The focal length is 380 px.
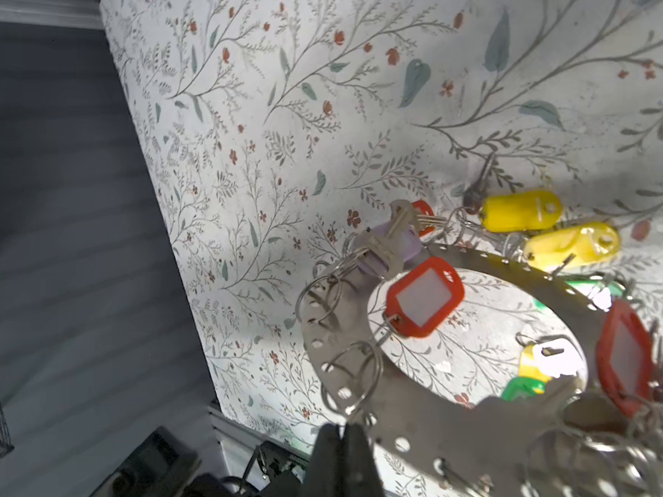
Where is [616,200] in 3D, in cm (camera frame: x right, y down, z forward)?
(15.2, -2.4, 19.5)

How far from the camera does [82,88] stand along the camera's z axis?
26.85 inches

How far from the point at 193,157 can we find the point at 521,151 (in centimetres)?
44.3

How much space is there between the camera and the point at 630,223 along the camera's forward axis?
0.633ft

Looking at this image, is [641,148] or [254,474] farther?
[254,474]

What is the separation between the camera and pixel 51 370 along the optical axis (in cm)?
62.3

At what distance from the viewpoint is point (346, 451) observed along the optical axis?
8.3 cm

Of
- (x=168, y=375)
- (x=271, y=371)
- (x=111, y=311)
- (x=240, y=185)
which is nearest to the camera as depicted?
(x=240, y=185)

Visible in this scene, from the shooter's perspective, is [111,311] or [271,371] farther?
[111,311]

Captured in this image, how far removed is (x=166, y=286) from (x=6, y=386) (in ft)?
0.853

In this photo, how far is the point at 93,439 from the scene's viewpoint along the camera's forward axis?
2.134ft

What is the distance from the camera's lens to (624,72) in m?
0.177

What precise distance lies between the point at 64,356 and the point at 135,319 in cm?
11.3

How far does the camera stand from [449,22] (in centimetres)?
23.1

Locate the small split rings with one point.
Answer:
(611, 461)

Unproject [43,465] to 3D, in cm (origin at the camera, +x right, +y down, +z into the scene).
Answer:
(-43.8, 30.9, 60.6)

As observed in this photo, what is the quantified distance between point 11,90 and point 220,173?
1.387 feet

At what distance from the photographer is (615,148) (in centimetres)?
18.9
